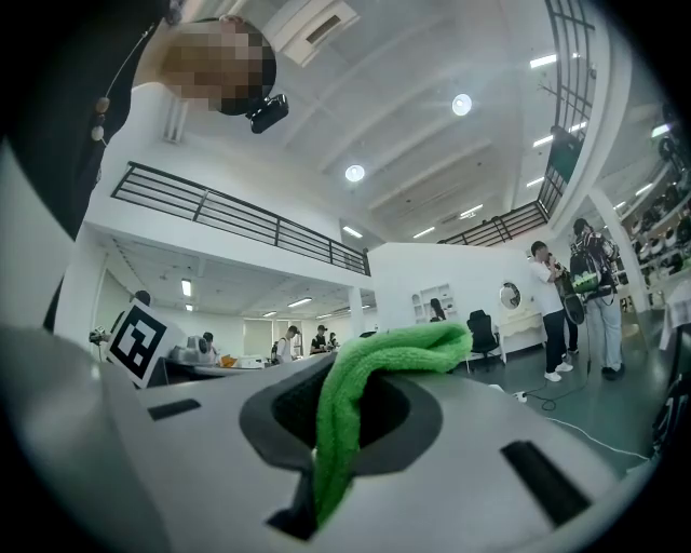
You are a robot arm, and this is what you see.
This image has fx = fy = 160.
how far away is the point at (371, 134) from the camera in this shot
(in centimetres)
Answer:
337.4
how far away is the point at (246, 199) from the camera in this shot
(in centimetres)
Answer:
274.8
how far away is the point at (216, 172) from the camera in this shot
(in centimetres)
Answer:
238.1
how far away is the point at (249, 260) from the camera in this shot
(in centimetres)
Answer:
228.4
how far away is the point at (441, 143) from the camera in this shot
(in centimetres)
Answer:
339.6
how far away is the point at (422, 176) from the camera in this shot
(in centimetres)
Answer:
427.4
